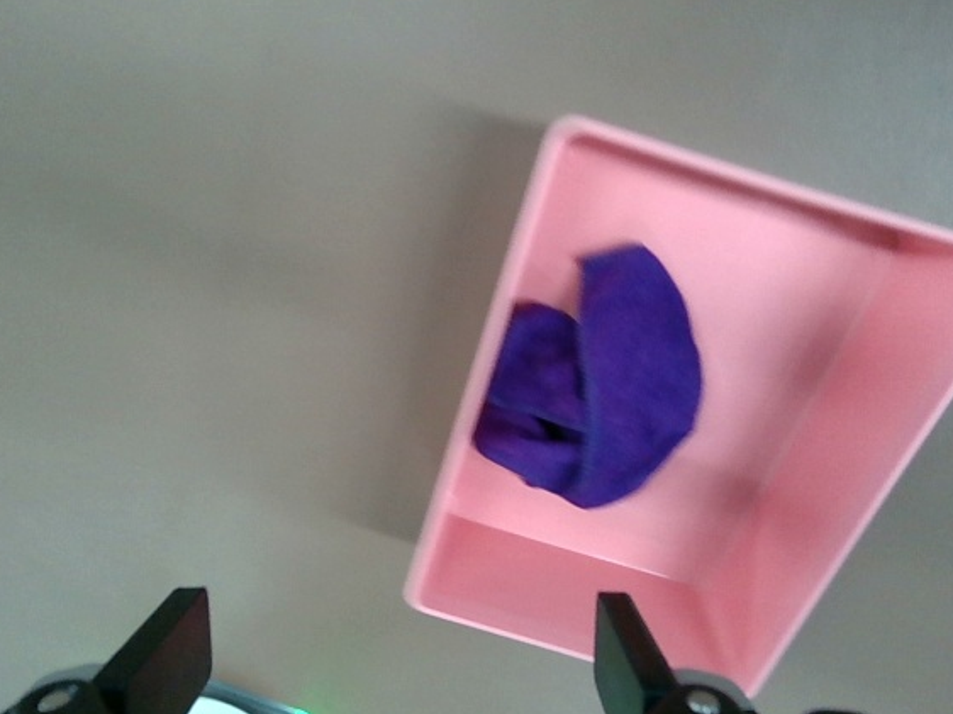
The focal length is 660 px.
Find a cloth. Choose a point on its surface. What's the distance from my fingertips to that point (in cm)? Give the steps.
Where the fingertips would meet: at (410, 606), depth ≈ 16.4 cm
Cloth: at (594, 373), depth ≈ 41.4 cm
Ahead = object depth - fingertip depth = 41.4 - 16.4 = 25.0 cm
Right of the fingertips ≈ 9.9 cm
Down from the fingertips ≈ -5.6 cm
Total distance = √(ahead² + right² + down²) = √(25.0² + 9.9² + (-5.6)²) = 27.5 cm
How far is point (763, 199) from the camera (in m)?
0.408
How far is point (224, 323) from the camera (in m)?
0.487
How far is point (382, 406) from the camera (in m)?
0.499
